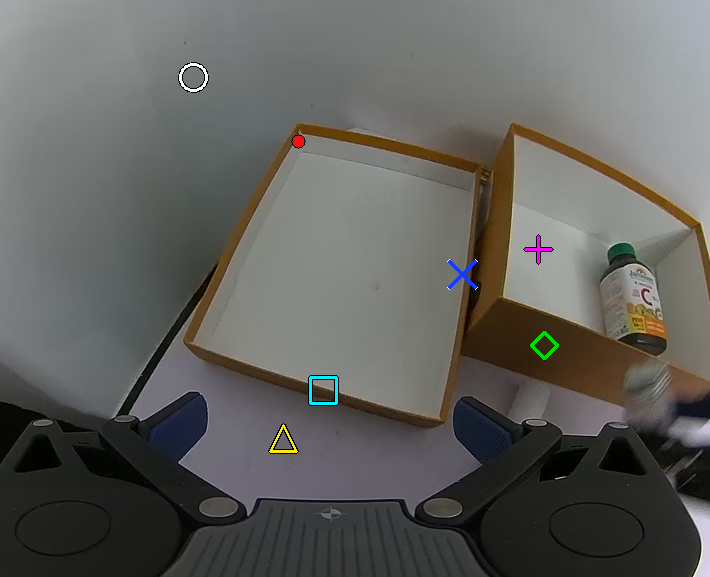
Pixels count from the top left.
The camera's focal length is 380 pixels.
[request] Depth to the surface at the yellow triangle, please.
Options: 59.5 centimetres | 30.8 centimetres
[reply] 30.8 centimetres
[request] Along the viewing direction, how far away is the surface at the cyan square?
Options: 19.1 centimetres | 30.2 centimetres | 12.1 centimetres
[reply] 30.2 centimetres
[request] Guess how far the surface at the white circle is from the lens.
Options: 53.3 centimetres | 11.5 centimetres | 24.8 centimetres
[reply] 53.3 centimetres
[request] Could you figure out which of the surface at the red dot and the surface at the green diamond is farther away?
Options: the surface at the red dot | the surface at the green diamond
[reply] the surface at the red dot
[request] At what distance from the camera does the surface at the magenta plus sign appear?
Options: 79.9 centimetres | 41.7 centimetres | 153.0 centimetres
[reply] 41.7 centimetres
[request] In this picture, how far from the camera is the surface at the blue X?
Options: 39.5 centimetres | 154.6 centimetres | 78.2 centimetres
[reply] 39.5 centimetres
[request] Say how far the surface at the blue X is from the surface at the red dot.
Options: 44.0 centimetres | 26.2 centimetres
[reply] 26.2 centimetres
